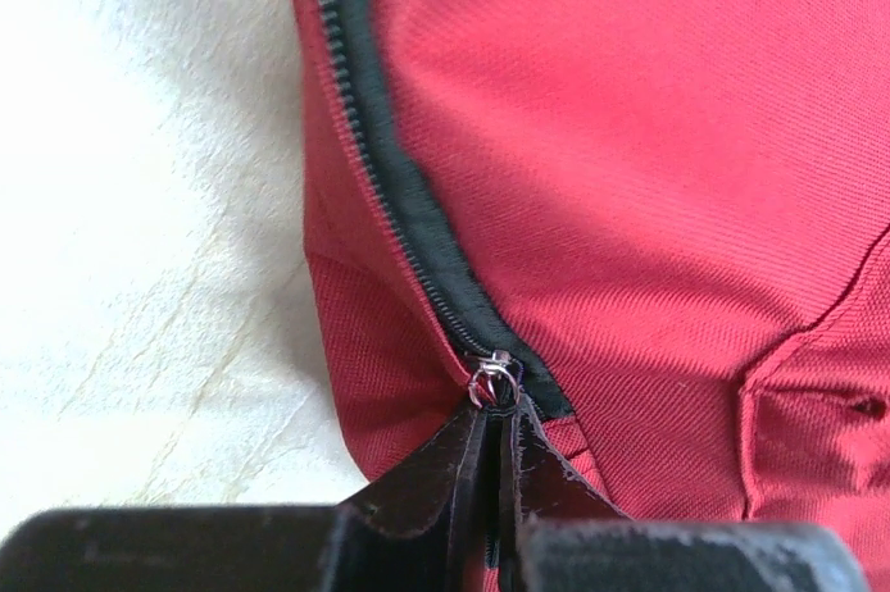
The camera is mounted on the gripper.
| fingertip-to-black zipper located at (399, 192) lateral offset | 0.021 m left |
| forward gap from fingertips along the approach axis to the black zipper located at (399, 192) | 0.021 m |
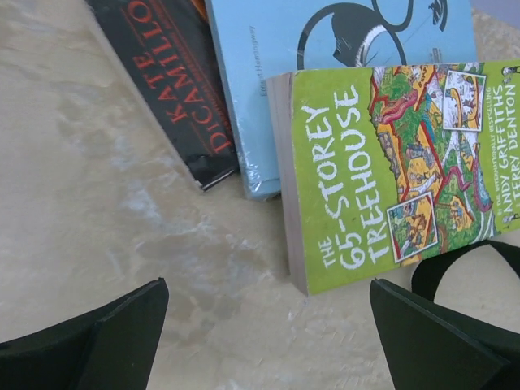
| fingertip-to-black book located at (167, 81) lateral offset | 0.059 m left |
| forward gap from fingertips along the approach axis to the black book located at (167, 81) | 0.116 m |
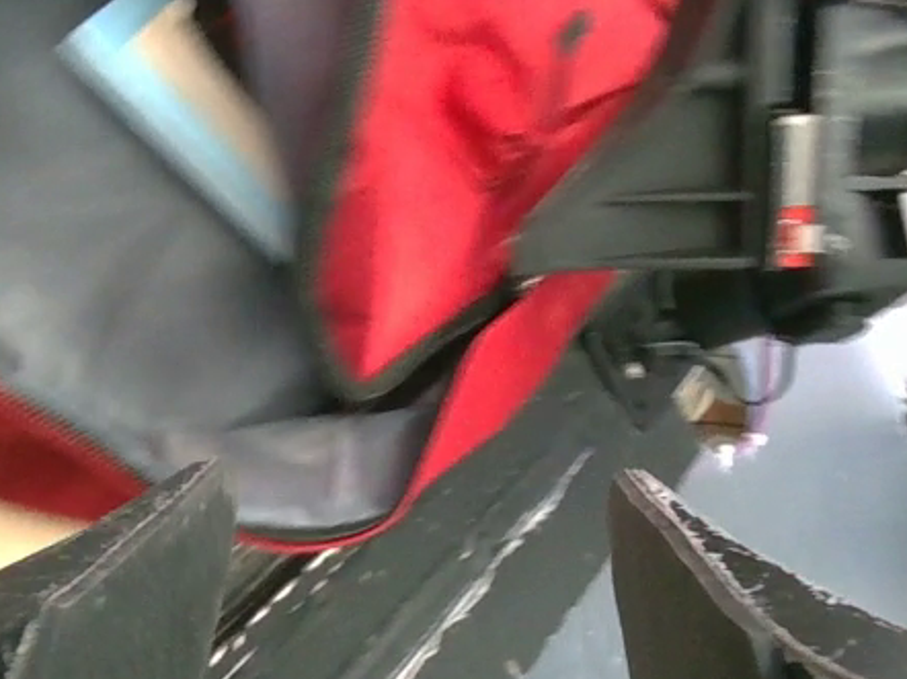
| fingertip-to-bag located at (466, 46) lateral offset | 0.008 m right |
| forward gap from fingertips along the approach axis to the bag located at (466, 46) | 0.239 m |
